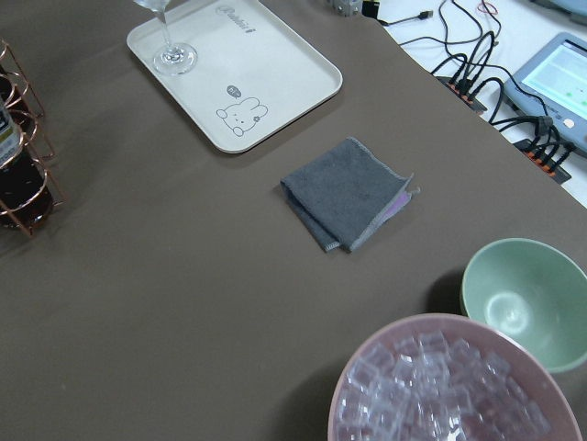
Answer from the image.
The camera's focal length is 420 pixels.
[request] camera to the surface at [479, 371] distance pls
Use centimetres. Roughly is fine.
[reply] 39 cm
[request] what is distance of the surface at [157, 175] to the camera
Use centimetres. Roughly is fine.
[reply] 56 cm
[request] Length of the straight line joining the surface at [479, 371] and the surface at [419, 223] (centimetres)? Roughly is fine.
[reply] 19 cm
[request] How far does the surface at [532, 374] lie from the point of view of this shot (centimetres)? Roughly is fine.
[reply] 37 cm
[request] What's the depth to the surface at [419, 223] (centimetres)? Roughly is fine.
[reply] 52 cm
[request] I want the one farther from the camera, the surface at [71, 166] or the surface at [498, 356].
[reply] The surface at [71, 166]
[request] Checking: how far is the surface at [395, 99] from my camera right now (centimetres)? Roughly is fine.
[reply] 62 cm
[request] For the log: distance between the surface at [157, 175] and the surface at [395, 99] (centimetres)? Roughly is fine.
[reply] 35 cm
